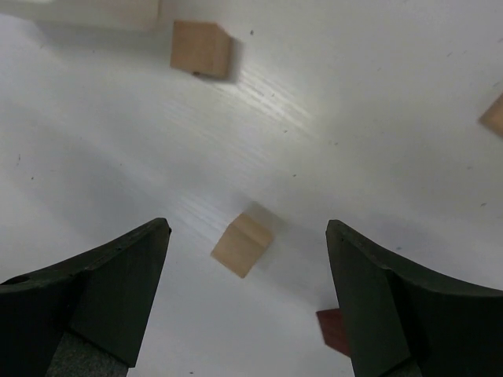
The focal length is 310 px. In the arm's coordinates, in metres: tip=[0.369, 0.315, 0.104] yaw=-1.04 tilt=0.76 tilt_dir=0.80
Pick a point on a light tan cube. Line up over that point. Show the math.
Light tan cube: pixel (491, 119)
Spot straight below the gripper: (279, 195)
Error right in the image ~ 0.130 m
Error up in the image ~ 0.054 m
Image right, in the arm's axes = (cos(yaw), sin(yaw)) = (cos(-1.04), sin(-1.04)) = (0.506, -0.862)
Image up, in the arm's axes = (-sin(yaw), cos(yaw)) = (0.862, 0.506)
Move = error right * image right + error up * image up = 0.130 * (0.506, -0.862) + 0.054 * (0.862, 0.506) = (0.112, -0.085) m
Goal = tip + move = (0.369, 0.315) + (0.112, -0.085) = (0.481, 0.230) m
Distance to move = sqrt(0.112**2 + (-0.085)**2) = 0.141 m
Lined up before moving (within 0.02 m)? 0.141 >= 0.02, so no
